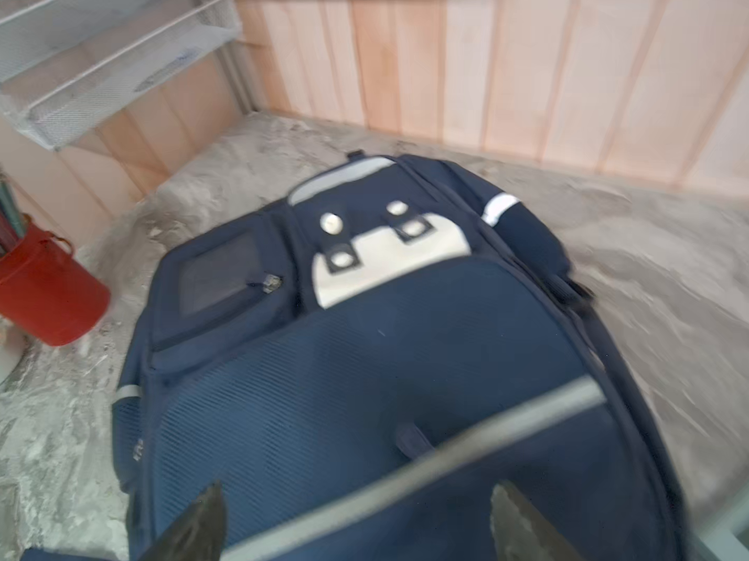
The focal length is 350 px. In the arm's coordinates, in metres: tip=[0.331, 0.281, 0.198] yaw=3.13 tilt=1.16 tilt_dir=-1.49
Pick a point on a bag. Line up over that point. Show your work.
Bag: pixel (375, 358)
Spot straight below the gripper: (393, 545)
Offset right in the picture ≈ -0.003 m
Offset up in the picture ≈ 0.086 m
Picture right, in the arm's axes = (cos(yaw), sin(yaw)) = (cos(3.13), sin(3.13)) = (-1.000, 0.012)
Picture up, in the arm's axes = (-sin(yaw), cos(yaw)) = (-0.012, -1.000)
Move = offset right × picture right + offset up × picture up = -0.003 × (-1.000, 0.012) + 0.086 × (-0.012, -1.000) = (0.002, -0.086) m
Goal = tip + move = (0.331, 0.281) + (0.002, -0.086) = (0.333, 0.195) m
Length of the move = √(0.002² + (-0.086)²) = 0.086 m
Lined up before moving (within 0.02 m)? 0.086 ≥ 0.02, so no
